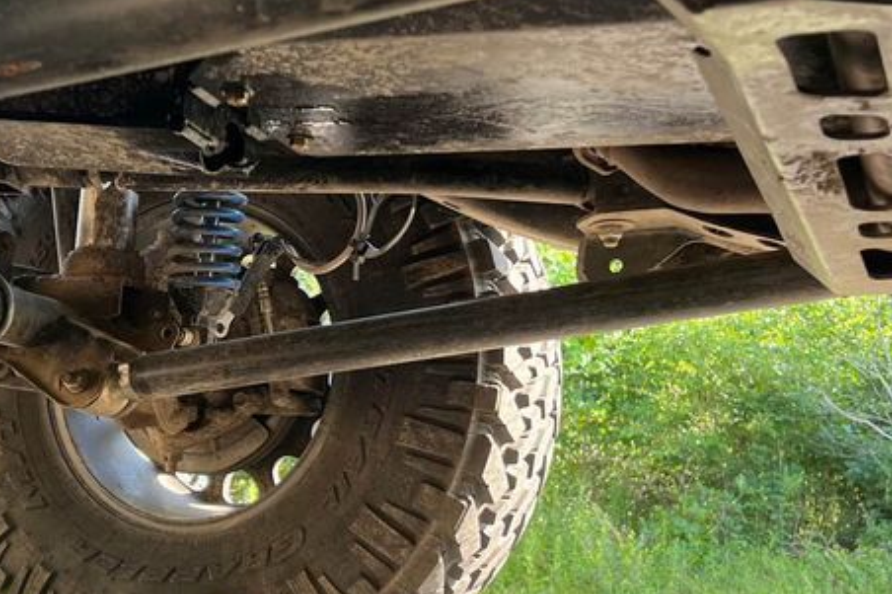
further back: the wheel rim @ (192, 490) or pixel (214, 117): the wheel rim @ (192, 490)
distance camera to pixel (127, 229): 2.62 m
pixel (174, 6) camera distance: 1.47 m
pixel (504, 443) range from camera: 2.55 m
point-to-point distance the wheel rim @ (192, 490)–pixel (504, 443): 0.63 m
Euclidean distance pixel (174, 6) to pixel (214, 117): 0.33 m
